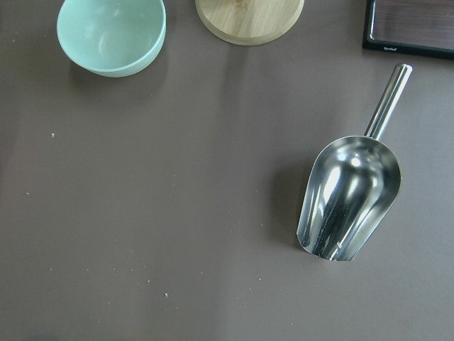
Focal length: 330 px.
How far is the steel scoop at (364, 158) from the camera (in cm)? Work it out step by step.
Actual span ≈ 23.7 cm
Opposite edges: (320, 256), (407, 65)
Span in the image = sqrt((407 - 320)^2 + (256 - 65)^2) = 210 px
Distance from the camera = focal length * actual span / span in the image = 330 * 23.7 / 210 = 37.2 cm
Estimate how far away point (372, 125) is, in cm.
37.4
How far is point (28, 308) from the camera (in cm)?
39.8
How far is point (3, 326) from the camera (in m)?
0.395
